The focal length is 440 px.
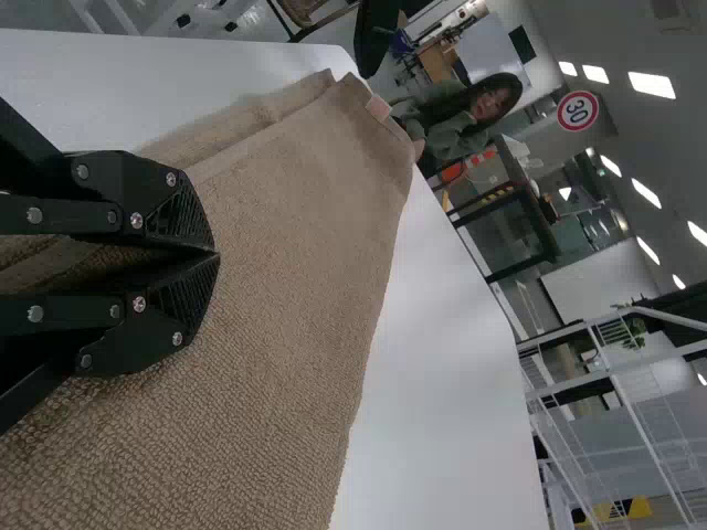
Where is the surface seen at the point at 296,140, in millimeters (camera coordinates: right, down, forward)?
(-50, -99, 352)

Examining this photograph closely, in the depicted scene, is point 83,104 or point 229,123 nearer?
point 83,104

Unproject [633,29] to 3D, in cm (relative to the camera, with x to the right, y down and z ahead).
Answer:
(257.1, -218.8, 403.0)

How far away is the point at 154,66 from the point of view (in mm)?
247

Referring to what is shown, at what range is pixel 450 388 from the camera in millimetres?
396

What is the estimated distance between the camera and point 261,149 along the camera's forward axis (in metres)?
0.302

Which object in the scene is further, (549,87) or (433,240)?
(549,87)

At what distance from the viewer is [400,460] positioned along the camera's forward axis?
27.3 centimetres

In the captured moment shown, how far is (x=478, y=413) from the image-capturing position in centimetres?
42.5

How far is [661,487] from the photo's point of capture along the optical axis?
6.388 feet

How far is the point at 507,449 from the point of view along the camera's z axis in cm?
44.6

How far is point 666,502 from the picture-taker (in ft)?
6.200

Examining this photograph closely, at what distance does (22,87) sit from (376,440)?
24.6cm

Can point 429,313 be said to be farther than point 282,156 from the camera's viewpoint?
Yes

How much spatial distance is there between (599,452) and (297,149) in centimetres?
217.2

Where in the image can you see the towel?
(299, 254)

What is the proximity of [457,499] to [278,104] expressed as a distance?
1.113 ft

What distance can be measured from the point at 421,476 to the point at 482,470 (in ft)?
0.363
